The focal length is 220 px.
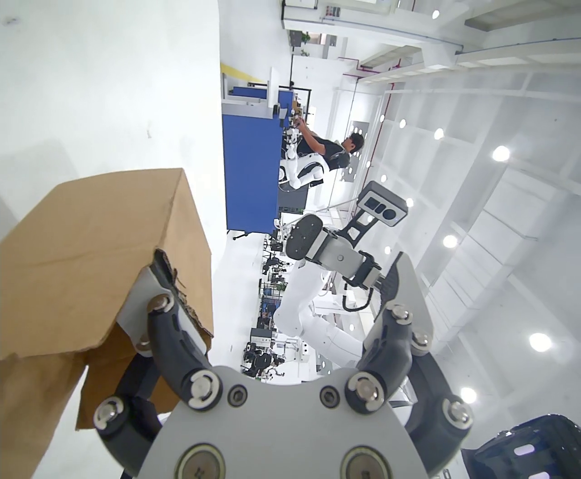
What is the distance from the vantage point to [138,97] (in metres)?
0.228

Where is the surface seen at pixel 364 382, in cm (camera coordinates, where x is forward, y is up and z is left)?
(6.1, -3.9, -2.3)

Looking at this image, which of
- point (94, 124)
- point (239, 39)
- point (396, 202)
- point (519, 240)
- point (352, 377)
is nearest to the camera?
point (352, 377)

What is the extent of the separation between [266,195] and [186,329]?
1.138 metres

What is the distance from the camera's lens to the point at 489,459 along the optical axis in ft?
1.237

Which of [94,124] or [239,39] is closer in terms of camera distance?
[94,124]

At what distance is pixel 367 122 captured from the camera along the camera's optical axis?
648.1 centimetres

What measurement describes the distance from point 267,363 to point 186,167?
607.2 cm

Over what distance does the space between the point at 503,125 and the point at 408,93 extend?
2.800 m

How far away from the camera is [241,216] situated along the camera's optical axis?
1.269 m

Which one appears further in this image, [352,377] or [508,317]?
[508,317]

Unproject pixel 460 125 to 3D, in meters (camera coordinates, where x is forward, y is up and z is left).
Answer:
(4.496, 2.618, -3.876)

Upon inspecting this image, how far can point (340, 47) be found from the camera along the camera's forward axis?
18.452 feet

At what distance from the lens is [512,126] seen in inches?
146.90

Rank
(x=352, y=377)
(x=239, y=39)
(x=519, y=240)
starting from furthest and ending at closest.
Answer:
(x=519, y=240)
(x=239, y=39)
(x=352, y=377)

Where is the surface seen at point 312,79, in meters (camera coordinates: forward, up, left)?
(6.022, 4.741, -0.845)

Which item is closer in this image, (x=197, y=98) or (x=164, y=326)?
(x=164, y=326)

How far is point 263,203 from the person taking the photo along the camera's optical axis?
120.2cm

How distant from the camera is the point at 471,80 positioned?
4.248 metres

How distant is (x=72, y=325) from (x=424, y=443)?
10.5 centimetres

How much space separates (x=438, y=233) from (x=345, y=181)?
120.45 inches

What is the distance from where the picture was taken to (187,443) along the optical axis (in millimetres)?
49

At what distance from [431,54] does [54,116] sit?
6.485m
